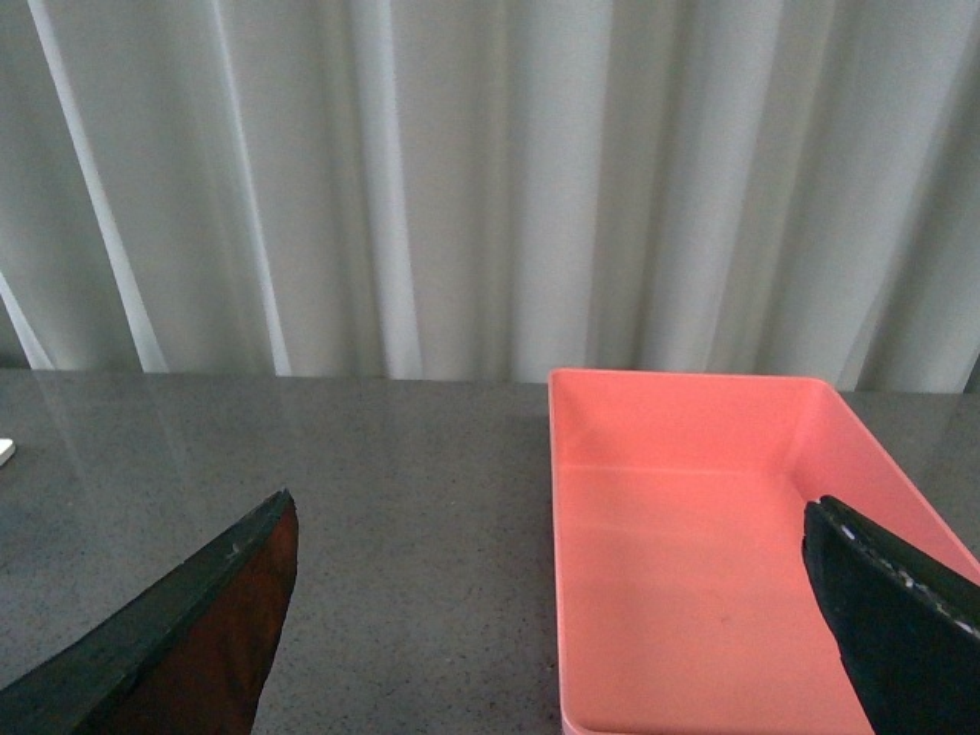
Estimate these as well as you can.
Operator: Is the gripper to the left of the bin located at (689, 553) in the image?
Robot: Yes.
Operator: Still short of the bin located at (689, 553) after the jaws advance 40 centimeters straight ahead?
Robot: No.
